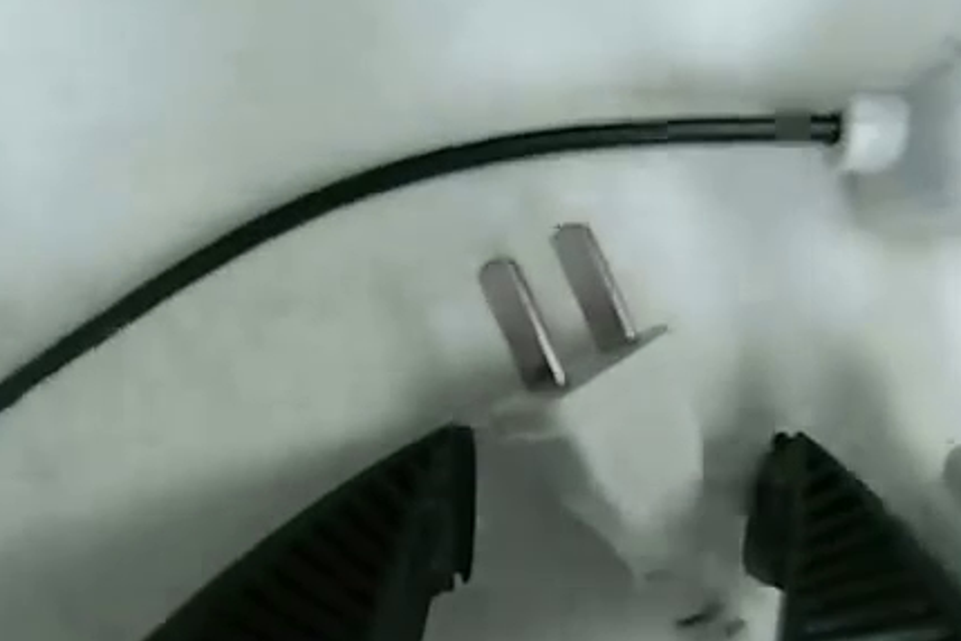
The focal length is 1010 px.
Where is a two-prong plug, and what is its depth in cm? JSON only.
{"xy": [610, 431], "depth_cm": 12.5}
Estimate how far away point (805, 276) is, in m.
0.135
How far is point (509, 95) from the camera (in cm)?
13.4
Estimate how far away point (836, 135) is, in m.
0.128
